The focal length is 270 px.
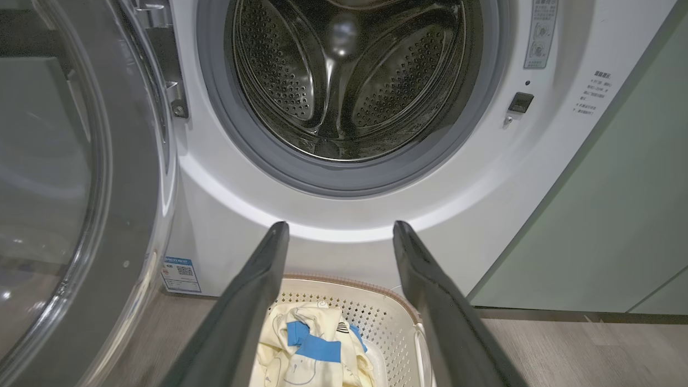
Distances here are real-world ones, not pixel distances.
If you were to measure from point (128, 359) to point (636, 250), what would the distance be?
915 millimetres

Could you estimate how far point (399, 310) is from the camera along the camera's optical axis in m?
0.454

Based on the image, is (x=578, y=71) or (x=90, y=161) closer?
(x=90, y=161)

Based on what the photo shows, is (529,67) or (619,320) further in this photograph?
(619,320)

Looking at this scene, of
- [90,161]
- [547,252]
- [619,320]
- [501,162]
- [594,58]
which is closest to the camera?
[90,161]

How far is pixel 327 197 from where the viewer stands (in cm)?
40.0

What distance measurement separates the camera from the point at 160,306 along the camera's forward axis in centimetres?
54.2

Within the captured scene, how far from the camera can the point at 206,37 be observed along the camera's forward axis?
0.265 meters

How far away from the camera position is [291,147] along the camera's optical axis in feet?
1.298

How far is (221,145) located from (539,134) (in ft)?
1.281

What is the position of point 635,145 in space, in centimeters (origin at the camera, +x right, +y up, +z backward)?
(36.4, 6.0, -32.0)

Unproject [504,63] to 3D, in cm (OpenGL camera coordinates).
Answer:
(17.0, 13.8, -27.9)

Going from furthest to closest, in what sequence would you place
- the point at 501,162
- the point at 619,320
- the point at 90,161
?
the point at 619,320 > the point at 501,162 > the point at 90,161

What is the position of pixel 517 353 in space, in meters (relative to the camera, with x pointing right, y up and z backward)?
(0.371, -0.344, -0.570)

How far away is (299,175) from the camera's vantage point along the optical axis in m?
0.375

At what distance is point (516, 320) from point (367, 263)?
1.481ft

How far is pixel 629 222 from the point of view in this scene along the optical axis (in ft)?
1.333

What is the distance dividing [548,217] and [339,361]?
1.185 ft

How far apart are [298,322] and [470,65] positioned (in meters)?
0.410

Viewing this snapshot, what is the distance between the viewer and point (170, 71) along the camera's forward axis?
0.918ft

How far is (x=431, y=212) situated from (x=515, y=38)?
238 millimetres

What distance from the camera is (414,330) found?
421 millimetres
